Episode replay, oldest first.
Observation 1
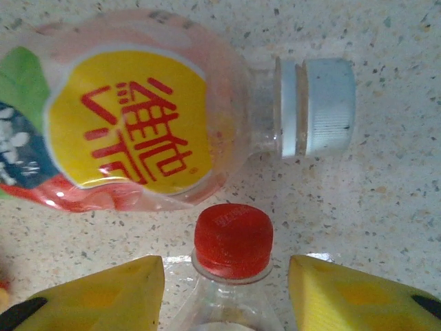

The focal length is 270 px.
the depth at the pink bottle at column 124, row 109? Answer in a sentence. It's 6.3 centimeters away.
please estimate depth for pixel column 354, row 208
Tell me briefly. Depth: 12.7 centimeters.
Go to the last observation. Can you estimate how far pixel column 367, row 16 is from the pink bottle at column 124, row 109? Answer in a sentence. They're about 10.4 centimeters apart.
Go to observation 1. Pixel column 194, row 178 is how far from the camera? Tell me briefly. Looks like 7.5 centimeters.
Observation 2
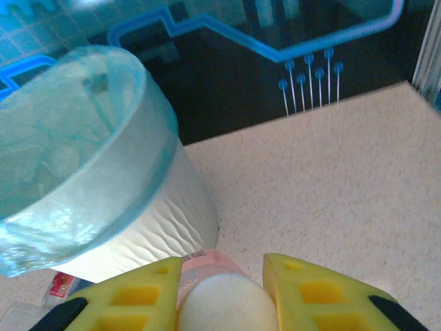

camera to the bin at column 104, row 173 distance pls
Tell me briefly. Approximately 22.9 centimeters.
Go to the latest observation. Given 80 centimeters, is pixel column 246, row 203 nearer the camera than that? yes
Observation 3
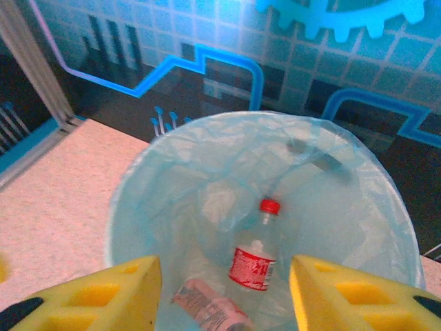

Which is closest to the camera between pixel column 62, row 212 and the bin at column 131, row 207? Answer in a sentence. The bin at column 131, row 207 is closer to the camera.
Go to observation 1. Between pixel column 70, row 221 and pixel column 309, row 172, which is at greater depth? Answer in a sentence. Pixel column 70, row 221 is further away.
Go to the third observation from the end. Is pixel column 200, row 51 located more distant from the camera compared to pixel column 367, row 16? no
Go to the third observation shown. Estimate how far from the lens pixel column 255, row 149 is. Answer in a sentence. Its depth is about 33.5 centimeters.
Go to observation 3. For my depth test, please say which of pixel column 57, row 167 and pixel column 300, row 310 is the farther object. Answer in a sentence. I think pixel column 57, row 167.
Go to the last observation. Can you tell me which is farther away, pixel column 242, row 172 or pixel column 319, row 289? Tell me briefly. Farther: pixel column 242, row 172
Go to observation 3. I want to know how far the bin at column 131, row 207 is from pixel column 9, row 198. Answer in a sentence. I'd say 50.7 centimeters.
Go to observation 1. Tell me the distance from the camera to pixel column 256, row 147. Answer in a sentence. Pixel column 256, row 147 sits about 8.1 centimeters away.
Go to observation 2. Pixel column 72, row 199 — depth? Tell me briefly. About 22.3 centimeters.
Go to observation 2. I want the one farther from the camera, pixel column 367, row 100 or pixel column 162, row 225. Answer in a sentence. Pixel column 367, row 100, it's more distant.
